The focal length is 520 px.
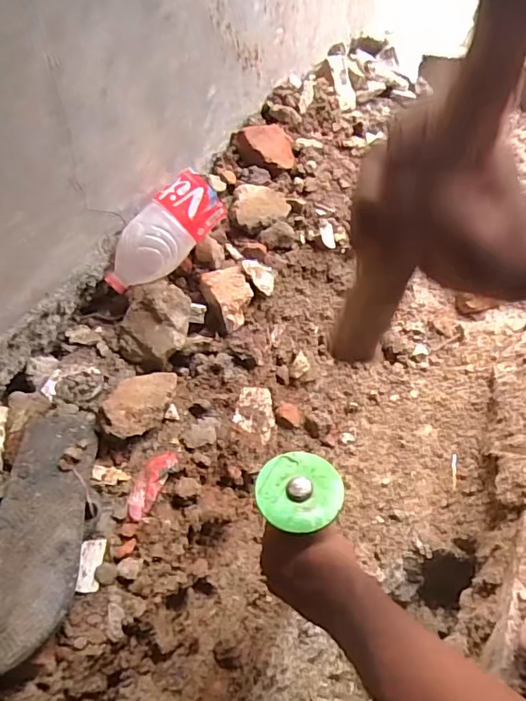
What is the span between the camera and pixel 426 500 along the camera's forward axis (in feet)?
2.37

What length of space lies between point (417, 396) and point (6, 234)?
631 mm

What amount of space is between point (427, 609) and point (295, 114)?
0.88 metres

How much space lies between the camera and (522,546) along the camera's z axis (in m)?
0.59

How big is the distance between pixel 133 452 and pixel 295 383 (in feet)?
0.94

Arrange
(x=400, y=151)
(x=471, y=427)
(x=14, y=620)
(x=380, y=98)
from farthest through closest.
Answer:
(x=380, y=98) → (x=471, y=427) → (x=14, y=620) → (x=400, y=151)

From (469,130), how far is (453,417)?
0.63 m

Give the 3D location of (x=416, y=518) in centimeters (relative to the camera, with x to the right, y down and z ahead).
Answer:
(20.8, 22.7, 70.9)

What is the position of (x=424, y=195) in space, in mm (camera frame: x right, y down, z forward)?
(79, -76, 258)

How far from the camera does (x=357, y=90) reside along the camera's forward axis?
1190mm

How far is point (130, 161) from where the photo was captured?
2.394 feet

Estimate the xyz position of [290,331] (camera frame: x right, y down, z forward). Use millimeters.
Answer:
(45, -31, 854)

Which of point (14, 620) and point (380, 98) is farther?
point (380, 98)

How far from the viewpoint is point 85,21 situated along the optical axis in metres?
0.58

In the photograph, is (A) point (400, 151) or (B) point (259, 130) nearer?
(A) point (400, 151)

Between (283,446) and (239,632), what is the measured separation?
250mm

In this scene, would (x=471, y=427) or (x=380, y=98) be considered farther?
(x=380, y=98)

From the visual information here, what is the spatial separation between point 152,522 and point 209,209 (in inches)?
16.82

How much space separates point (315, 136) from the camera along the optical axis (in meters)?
1.02

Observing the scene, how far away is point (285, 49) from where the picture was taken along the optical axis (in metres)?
1.07

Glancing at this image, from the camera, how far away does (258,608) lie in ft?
2.09

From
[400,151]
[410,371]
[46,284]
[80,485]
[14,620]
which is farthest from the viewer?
[410,371]

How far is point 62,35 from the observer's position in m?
0.56
